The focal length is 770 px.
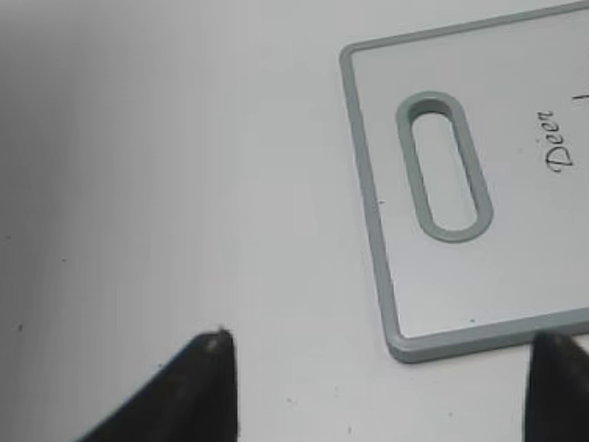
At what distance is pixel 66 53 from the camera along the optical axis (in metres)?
0.536

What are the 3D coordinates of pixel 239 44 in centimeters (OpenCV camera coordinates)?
(-3.6, -11.7, 51.0)

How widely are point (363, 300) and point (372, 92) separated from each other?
140 mm

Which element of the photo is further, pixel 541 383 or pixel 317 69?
pixel 317 69

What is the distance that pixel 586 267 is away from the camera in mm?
358

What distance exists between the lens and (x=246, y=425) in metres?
0.352

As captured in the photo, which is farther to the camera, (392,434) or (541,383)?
(392,434)

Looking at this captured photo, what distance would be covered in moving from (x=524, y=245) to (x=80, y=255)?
0.234 m

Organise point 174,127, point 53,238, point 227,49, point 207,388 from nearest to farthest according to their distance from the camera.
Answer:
point 207,388, point 53,238, point 174,127, point 227,49

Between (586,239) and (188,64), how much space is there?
27.7cm

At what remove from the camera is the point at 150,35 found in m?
0.532

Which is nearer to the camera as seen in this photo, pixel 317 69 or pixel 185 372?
pixel 185 372

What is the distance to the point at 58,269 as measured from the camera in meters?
0.425

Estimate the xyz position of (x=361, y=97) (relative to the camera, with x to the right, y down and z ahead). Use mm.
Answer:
(40, -74, 454)

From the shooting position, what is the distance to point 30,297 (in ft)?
1.370

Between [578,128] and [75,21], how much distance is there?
355 mm

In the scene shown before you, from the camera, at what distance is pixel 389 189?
1.344ft

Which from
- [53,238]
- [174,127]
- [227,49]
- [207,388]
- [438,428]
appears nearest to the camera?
[207,388]

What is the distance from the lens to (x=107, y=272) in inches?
16.45

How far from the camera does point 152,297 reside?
40.3 cm

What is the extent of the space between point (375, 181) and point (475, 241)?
66 mm

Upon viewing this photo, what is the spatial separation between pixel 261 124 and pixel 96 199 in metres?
0.104

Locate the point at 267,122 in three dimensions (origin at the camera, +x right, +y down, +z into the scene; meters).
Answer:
(-0.016, -0.059, 0.463)
